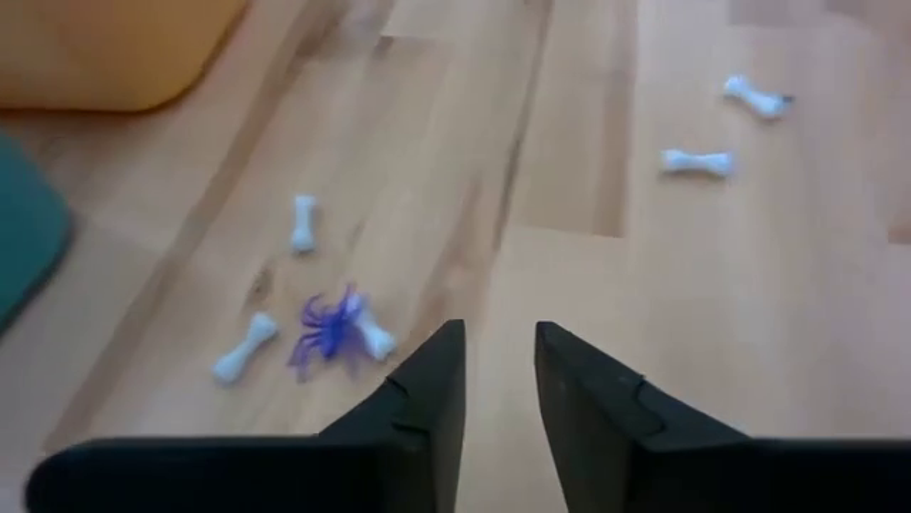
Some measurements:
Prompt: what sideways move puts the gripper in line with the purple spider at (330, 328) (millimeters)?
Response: 54 millimeters to the left or so.

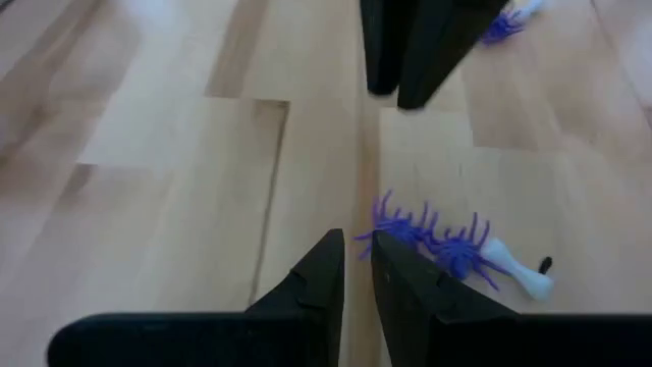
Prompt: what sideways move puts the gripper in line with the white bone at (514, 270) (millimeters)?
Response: 57 millimeters to the right or so.

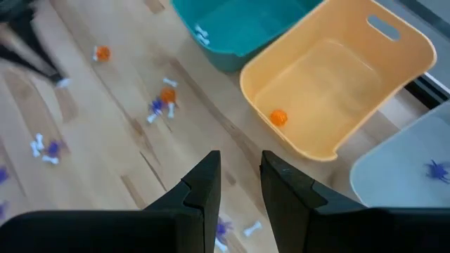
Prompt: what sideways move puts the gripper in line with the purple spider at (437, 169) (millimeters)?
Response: 263 millimeters to the right or so.

